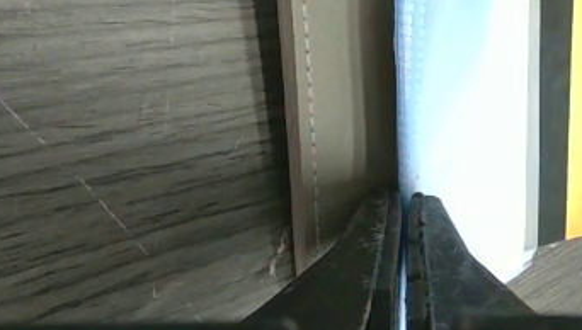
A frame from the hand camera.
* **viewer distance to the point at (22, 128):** 103 mm.
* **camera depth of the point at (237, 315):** 141 mm.
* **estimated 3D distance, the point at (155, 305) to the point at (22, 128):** 39 mm.
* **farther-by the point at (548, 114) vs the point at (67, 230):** 57 mm.
